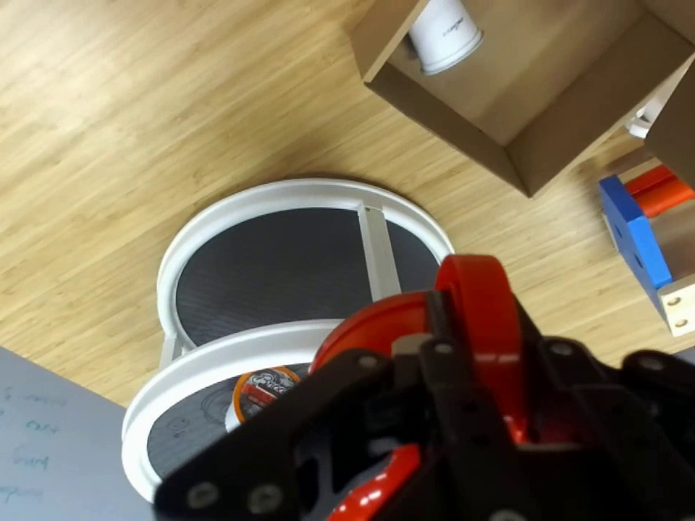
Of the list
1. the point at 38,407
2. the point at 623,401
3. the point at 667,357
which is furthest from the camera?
the point at 38,407

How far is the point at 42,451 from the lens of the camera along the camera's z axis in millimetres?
1031

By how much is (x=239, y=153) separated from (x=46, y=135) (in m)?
0.141

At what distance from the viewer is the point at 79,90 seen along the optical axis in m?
0.393

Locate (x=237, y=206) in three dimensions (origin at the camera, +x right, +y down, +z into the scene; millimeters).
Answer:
(-91, -45, 446)

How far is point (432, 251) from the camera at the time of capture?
1.623 ft

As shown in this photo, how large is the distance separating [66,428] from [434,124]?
103.3 centimetres

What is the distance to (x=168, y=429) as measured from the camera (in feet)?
1.289

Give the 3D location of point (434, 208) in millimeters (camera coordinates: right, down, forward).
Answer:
(81, -49, 494)

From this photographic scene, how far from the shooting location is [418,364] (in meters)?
0.126

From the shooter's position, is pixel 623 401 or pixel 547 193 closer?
pixel 623 401

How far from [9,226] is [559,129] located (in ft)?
1.524

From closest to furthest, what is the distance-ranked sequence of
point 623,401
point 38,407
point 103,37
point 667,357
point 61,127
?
point 623,401
point 667,357
point 103,37
point 61,127
point 38,407

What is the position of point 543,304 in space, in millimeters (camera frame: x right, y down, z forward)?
(229, 51, 608)

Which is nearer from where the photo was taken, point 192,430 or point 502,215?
point 192,430

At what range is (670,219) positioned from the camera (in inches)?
20.12

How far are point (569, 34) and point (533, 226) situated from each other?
190mm

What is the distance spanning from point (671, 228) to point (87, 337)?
2.005 ft

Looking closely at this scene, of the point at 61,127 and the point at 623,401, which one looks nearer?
the point at 623,401

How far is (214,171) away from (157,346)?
25.0cm

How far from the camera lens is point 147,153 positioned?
432 millimetres

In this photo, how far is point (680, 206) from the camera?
507 mm

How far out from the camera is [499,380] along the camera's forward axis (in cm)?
13.2
